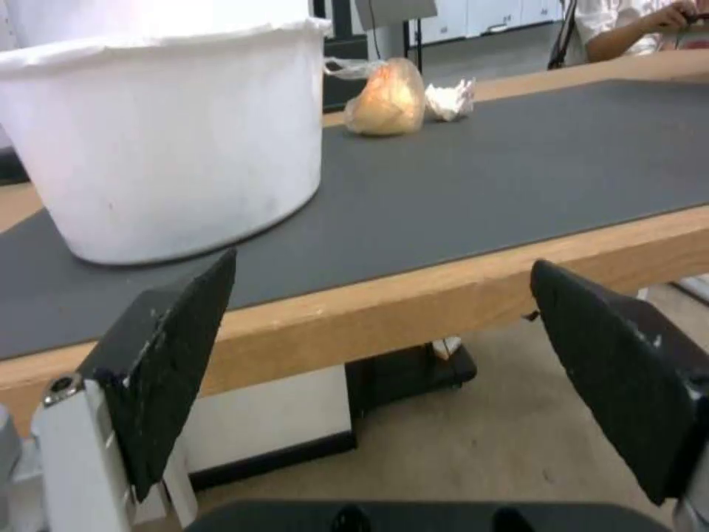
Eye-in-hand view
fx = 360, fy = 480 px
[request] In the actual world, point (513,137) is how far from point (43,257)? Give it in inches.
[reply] 15.9 inches
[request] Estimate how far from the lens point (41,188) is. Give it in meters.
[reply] 0.212 meters
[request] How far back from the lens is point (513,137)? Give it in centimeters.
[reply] 35.5 centimeters
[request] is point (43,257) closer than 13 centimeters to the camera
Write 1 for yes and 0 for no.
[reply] 0
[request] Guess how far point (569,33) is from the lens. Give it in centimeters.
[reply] 198.9 centimeters
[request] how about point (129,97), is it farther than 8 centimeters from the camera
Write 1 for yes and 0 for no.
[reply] 1
